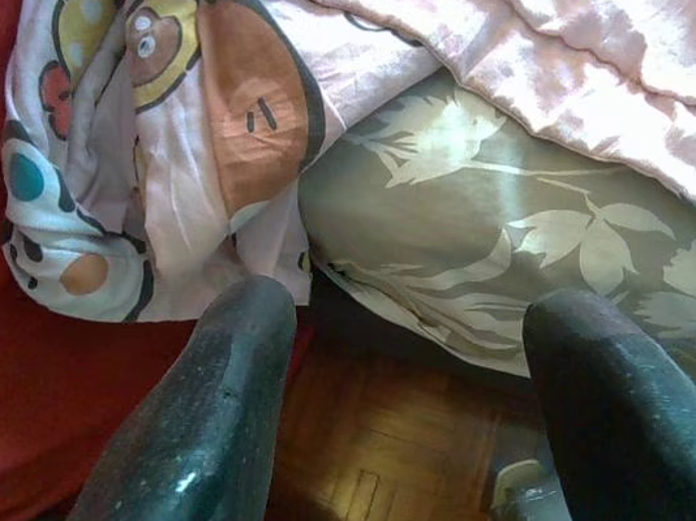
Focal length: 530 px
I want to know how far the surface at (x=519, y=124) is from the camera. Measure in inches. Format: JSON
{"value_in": 11.9}
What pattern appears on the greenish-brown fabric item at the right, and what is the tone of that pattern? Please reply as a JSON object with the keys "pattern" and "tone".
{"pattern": "flowers and leaves", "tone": "pale"}
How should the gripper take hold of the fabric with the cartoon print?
It should pinch a loose fold of the fabric gently between its fingers and lift slowly so that the cloth does not snag.
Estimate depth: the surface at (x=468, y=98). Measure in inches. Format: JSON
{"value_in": 12.2}
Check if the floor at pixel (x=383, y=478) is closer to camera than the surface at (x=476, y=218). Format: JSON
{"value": false}
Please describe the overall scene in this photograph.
Two dark gripper fingers extend from the bottom of the view towards several pieces of soft fabric. These include a cloth with a colourful cartoon print, a shiny pale pink cloth, and a greenish-brown item with a pale botanical design. A red surface lies at the left, and a brown wooden floor is visible below.
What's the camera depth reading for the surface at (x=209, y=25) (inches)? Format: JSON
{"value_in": 11.7}
